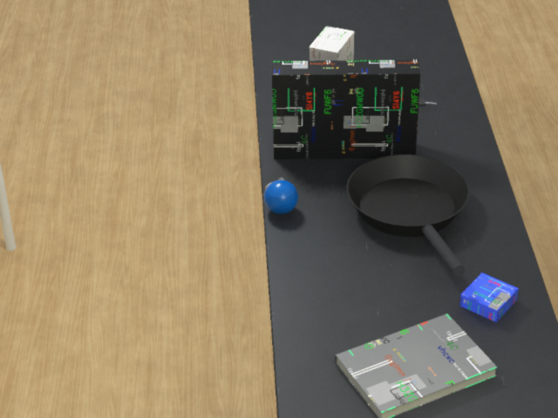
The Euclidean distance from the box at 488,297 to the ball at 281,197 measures 0.5 metres.
